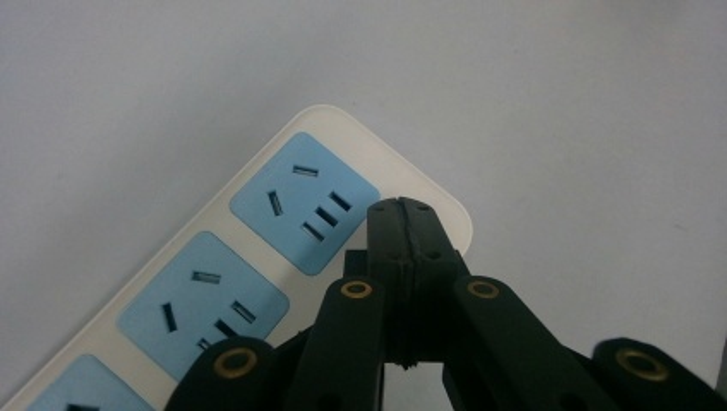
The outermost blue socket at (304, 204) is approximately 3.4 centimeters in width.
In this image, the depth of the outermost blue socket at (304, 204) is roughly 11.4 centimeters.
